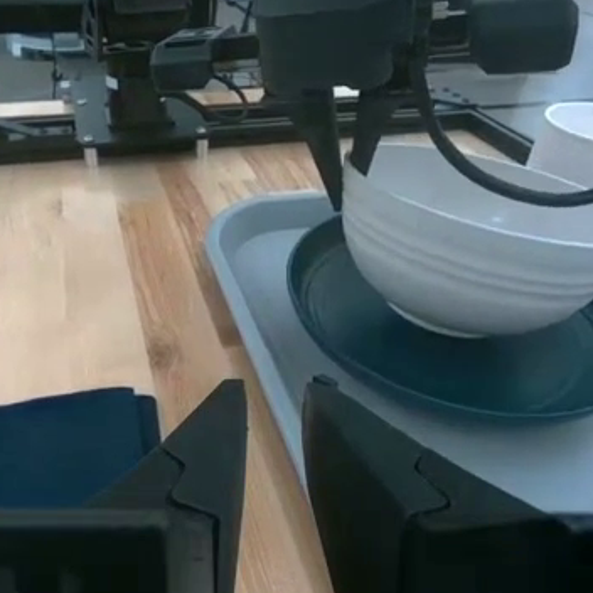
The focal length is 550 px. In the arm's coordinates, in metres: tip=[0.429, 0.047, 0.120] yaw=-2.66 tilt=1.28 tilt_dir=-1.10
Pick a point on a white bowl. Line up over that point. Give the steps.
White bowl: pixel (486, 265)
Where the gripper would land: below the picture
Error right in the picture ≈ 0.111 m
Error up in the picture ≈ 0.133 m
Picture right, in the arm's axes = (cos(yaw), sin(yaw)) = (cos(-2.66), sin(-2.66)) = (-0.886, -0.463)
Picture up, in the arm's axes = (-sin(yaw), cos(yaw)) = (0.463, -0.886)
Move = error right × picture right + error up × picture up = 0.111 × (-0.886, -0.463) + 0.133 × (0.463, -0.886) = (-0.037, -0.169) m
Goal = tip + move = (0.429, 0.047) + (-0.037, -0.169) = (0.392, -0.122) m
Distance to move = √((-0.037)² + (-0.169)²) = 0.173 m
Lined up before the move (within 0.02 m)? 0.173 ≥ 0.02, so no
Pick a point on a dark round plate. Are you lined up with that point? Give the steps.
Dark round plate: pixel (550, 374)
Where the gripper would land: below the picture
Error right in the picture ≈ 0.172 m
Error up in the picture ≈ 0.136 m
Picture right, in the arm's axes = (cos(yaw), sin(yaw)) = (cos(-2.66), sin(-2.66)) = (-0.886, -0.463)
Picture up, in the arm's axes = (-sin(yaw), cos(yaw)) = (0.463, -0.886)
Move = error right × picture right + error up × picture up = 0.172 × (-0.886, -0.463) + 0.136 × (0.463, -0.886) = (-0.089, -0.200) m
Goal = tip + move = (0.429, 0.047) + (-0.089, -0.200) = (0.340, -0.153) m
Distance to move = √((-0.089)² + (-0.200)²) = 0.219 m
Lined up (within 0.02 m)? 0.219 ≥ 0.02, so no
